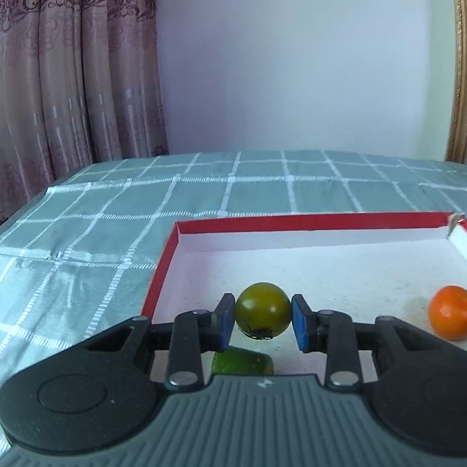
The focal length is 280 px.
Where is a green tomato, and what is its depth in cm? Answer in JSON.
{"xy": [263, 308], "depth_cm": 13.8}
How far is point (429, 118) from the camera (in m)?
0.85
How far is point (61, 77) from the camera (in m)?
0.55
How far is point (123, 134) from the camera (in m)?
1.00
